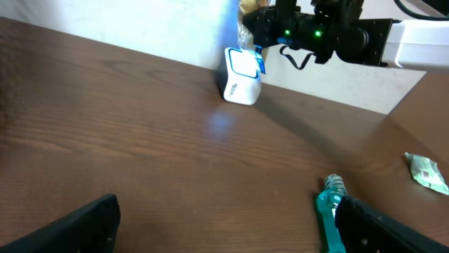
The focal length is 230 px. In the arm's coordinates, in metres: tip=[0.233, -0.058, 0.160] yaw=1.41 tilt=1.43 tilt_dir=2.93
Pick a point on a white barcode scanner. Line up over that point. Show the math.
White barcode scanner: pixel (240, 83)
Going straight down, the gripper lands: below the image
Error right in the image ≈ 0.076 m
Error up in the image ≈ 0.414 m
Image right, in the arm's axes = (cos(yaw), sin(yaw)) = (cos(1.41), sin(1.41)) = (0.160, 0.987)
Image up, in the arm's axes = (-sin(yaw), cos(yaw)) = (-0.987, 0.160)
Move = error right × image right + error up × image up = 0.076 × (0.160, 0.987) + 0.414 × (-0.987, 0.160) = (-0.396, 0.141) m
New position = tip + move = (0.233, -0.058) + (-0.396, 0.141) = (-0.163, 0.083) m
Distance to move = √((-0.396)² + 0.141²) = 0.420 m
Already lined up (within 0.02 m)? 0.420 ≥ 0.02, so no
